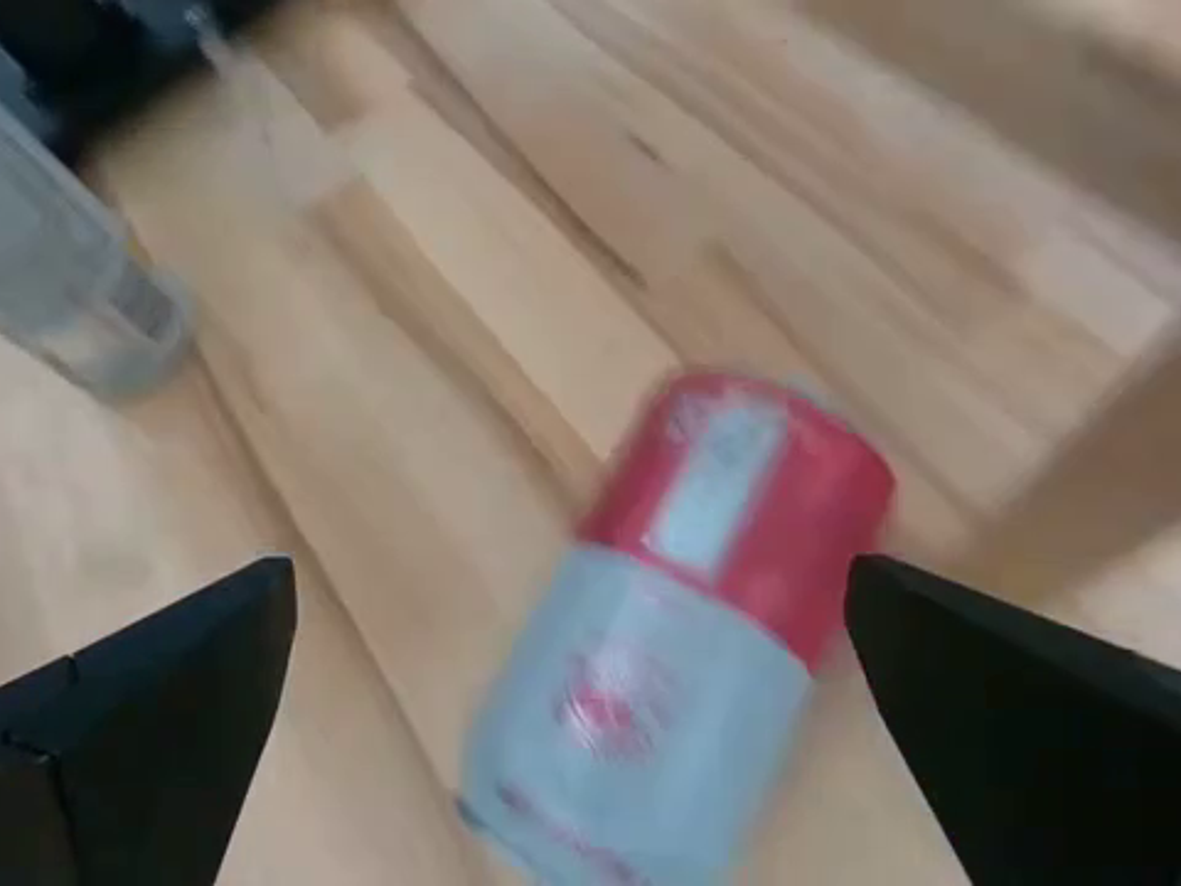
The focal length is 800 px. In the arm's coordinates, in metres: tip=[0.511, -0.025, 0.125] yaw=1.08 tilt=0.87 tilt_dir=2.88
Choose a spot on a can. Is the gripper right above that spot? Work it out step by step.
Can: at (692, 614)
Going straight down, the gripper lands at: (641, 674)
Offset right in the image: about 0.012 m
Offset up in the image: about 0.012 m
Image right, in the arm's axes = (cos(yaw), sin(yaw)) = (cos(1.08), sin(1.08)) = (0.471, 0.882)
Image up, in the arm's axes = (-sin(yaw), cos(yaw)) = (-0.882, 0.471)
Move = offset right * image right + offset up * image up = 0.012 * (0.471, 0.882) + 0.012 * (-0.882, 0.471) = (-0.005, 0.016) m
Goal = tip + move = (0.511, -0.025) + (-0.005, 0.016) = (0.506, -0.009) m
Length of the move = sqrt((-0.005)^2 + 0.016^2) = 0.017 m
Lined up (within 0.02 m)? 0.017 < 0.02, so yes
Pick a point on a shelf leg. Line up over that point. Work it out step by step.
Shelf leg: at (1103, 468)
Going straight down, the gripper lands at: (641, 674)
Offset right in the image: about 0.124 m
Offset up in the image: about 0.061 m
Image right, in the arm's axes = (cos(yaw), sin(yaw)) = (cos(1.08), sin(1.08)) = (0.471, 0.882)
Image up, in the arm's axes = (-sin(yaw), cos(yaw)) = (-0.882, 0.471)
Move = offset right * image right + offset up * image up = 0.124 * (0.471, 0.882) + 0.061 * (-0.882, 0.471) = (0.005, 0.138) m
Goal = tip + move = (0.511, -0.025) + (0.005, 0.138) = (0.516, 0.113) m
Length of the move = sqrt(0.005^2 + 0.138^2) = 0.138 m
Lined up already (within 0.02 m)? 0.138 >= 0.02, so no
